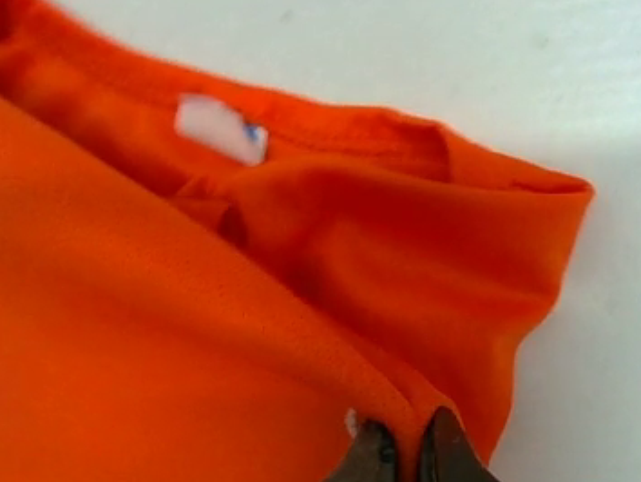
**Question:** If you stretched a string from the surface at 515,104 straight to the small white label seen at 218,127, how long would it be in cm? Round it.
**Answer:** 8

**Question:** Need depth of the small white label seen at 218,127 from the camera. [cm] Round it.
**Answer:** 20

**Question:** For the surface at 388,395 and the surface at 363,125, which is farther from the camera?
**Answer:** surface at 363,125

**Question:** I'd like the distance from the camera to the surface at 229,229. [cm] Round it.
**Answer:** 19

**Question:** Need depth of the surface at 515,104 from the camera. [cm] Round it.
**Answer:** 18

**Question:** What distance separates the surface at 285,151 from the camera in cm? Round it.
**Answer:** 20

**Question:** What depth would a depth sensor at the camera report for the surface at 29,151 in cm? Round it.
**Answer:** 18

